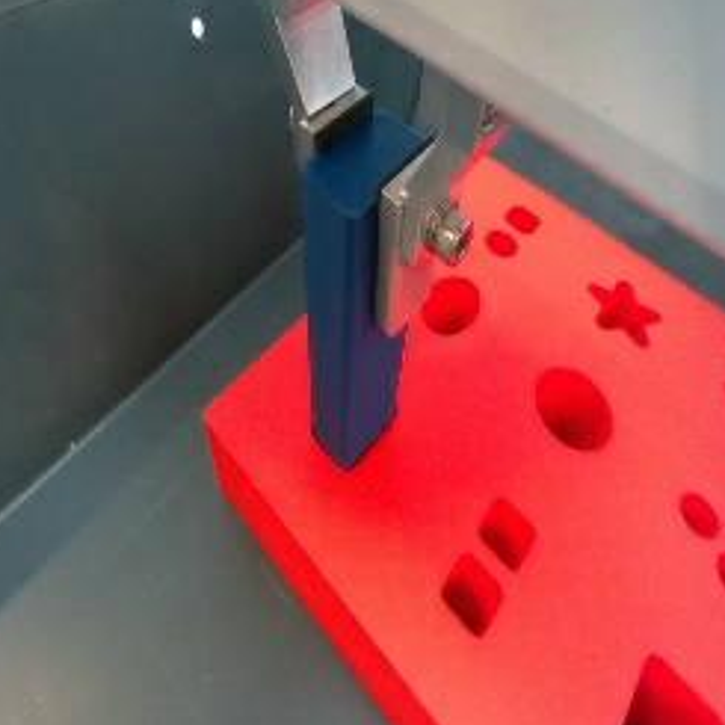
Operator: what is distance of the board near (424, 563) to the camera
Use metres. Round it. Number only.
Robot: 0.17
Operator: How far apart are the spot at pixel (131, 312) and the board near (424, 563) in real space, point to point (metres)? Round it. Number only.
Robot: 0.18
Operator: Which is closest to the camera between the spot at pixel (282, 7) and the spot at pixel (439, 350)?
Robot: spot at pixel (282, 7)
